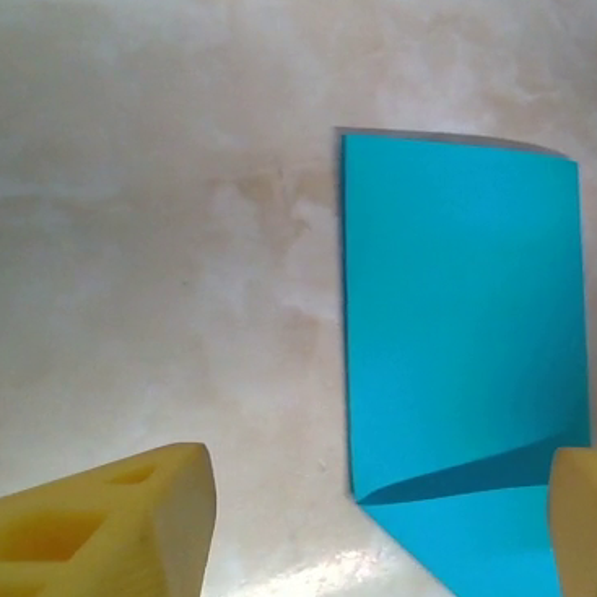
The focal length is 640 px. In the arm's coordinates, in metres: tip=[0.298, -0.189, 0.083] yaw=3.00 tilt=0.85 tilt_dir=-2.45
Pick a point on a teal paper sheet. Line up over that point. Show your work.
Teal paper sheet: pixel (464, 311)
Spot straight below the gripper: (202, 423)
Offset right in the image ≈ 0.081 m
Offset up in the image ≈ 0.027 m
Image right, in the arm's axes = (cos(yaw), sin(yaw)) = (cos(3.00), sin(3.00)) = (-0.990, 0.141)
Image up, in the arm's axes = (-sin(yaw), cos(yaw)) = (-0.141, -0.990)
Move = offset right × image right + offset up × image up = 0.081 × (-0.990, 0.141) + 0.027 × (-0.141, -0.990) = (-0.084, -0.015) m
Target = tip + move = (0.298, -0.189) + (-0.084, -0.015) = (0.214, -0.204) m
Distance to move = √((-0.084)² + (-0.015)²) = 0.085 m
Lined up to begin with (within 0.02 m)? 0.085 ≥ 0.02, so no
